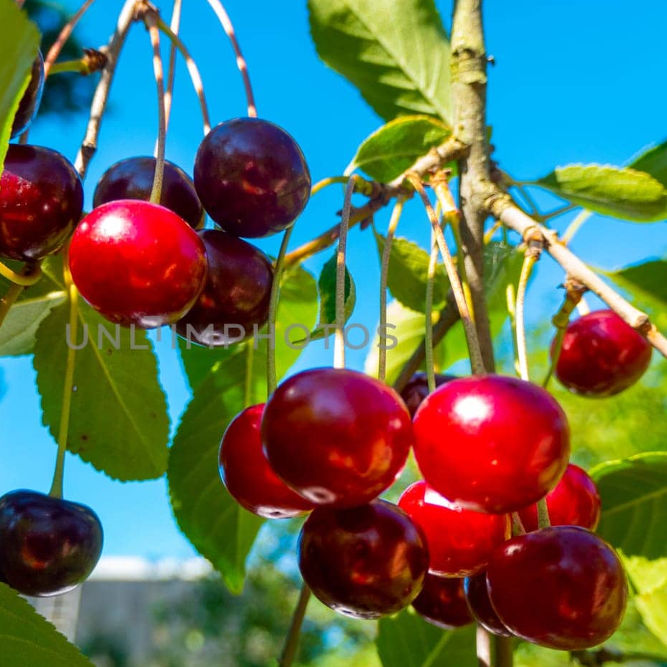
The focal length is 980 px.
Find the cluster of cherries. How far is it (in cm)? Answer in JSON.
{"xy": [455, 493], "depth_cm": 12.1}
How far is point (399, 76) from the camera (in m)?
0.218
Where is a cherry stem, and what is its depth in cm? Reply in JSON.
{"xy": [65, 392], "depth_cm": 17.7}
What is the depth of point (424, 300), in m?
0.205
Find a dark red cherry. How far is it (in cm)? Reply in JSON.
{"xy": [336, 436], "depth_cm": 11.7}
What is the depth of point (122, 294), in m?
0.136
